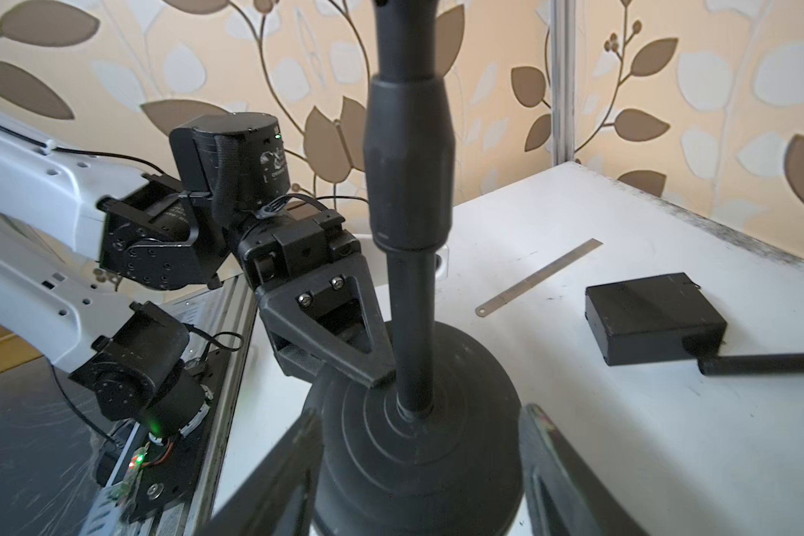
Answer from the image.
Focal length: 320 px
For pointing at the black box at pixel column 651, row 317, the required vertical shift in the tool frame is down.
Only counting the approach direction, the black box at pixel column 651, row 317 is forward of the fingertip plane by 0.191 m.
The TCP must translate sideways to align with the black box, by 0.230 m to the right.
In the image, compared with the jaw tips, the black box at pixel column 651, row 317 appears higher.
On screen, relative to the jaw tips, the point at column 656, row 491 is lower.
